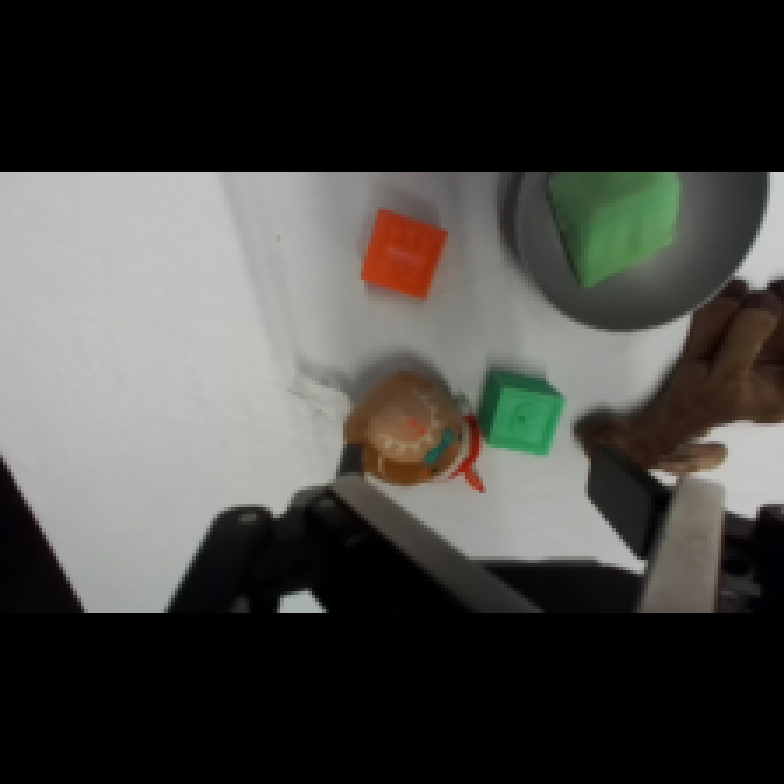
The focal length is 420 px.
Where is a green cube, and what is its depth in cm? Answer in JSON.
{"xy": [523, 414], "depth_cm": 37.3}
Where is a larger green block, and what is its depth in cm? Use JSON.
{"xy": [614, 225], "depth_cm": 32.7}
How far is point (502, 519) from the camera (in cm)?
46.6
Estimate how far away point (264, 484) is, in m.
0.462
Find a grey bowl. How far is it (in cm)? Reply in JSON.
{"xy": [544, 264], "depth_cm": 37.1}
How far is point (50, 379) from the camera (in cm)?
42.9
